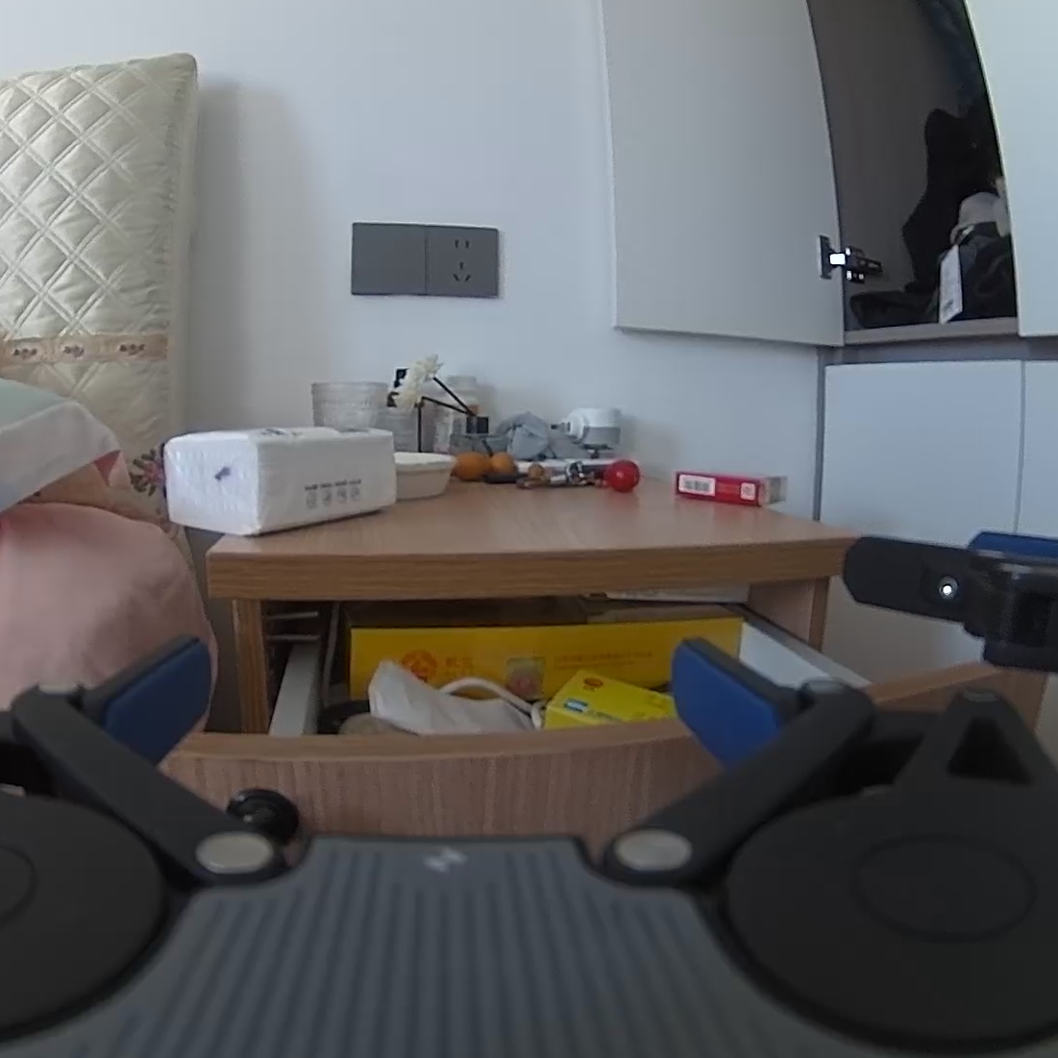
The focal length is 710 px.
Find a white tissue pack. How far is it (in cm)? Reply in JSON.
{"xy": [271, 477], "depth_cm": 39.5}
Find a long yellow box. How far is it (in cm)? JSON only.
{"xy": [528, 646], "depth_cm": 42.5}
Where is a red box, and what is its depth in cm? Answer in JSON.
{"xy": [741, 490], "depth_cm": 53.5}
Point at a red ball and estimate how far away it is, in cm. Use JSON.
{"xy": [624, 473], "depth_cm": 61.8}
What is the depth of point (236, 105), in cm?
73.5
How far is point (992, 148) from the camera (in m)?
0.694
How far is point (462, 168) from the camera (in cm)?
78.7
